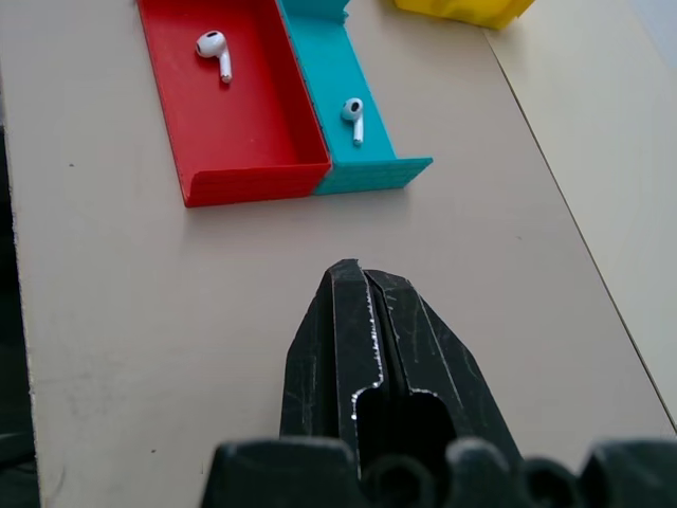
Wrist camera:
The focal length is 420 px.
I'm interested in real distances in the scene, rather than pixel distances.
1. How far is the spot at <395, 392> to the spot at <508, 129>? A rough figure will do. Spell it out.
Thirty-six centimetres.
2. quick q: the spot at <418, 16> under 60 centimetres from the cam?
Yes.
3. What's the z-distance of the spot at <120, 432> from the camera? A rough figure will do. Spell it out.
Sixteen centimetres.
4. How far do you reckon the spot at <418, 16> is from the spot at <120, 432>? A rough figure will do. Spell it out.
Thirty-nine centimetres.
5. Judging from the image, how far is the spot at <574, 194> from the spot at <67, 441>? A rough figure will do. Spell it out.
Forty centimetres.
